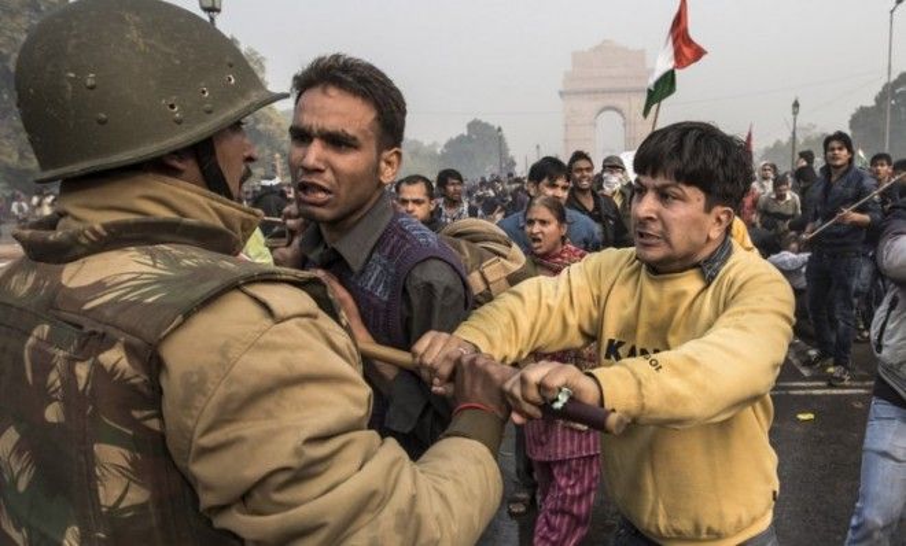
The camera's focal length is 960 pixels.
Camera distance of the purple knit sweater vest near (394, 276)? Around 2.2 m.
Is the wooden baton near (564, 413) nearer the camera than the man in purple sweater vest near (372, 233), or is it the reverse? The wooden baton.
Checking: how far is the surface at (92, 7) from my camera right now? Around 1.9 m.
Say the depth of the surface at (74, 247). Around 1.8 m.
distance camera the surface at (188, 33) Around 1.9 m.
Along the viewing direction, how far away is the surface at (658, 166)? Around 2.2 m.
